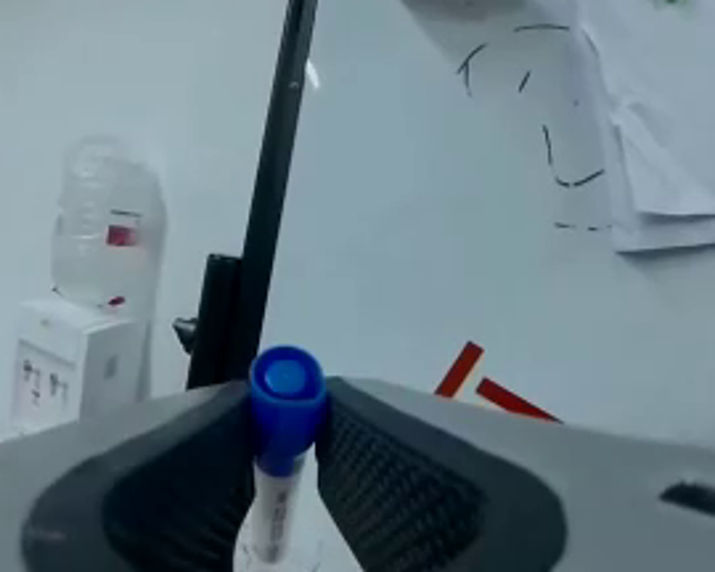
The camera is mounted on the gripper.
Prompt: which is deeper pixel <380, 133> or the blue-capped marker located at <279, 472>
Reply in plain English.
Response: Pixel <380, 133> is farther.

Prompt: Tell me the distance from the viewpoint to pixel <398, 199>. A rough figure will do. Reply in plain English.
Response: 233 mm or so.

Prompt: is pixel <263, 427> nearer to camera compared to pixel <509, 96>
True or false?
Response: True

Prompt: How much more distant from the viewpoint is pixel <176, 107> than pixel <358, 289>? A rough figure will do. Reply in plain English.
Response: It's 880 mm farther away.

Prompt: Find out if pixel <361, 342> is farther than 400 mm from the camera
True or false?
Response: False

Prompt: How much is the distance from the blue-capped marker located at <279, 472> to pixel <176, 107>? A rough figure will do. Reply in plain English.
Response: About 1303 mm, straight-line.

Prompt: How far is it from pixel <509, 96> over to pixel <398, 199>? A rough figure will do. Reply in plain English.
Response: ~94 mm

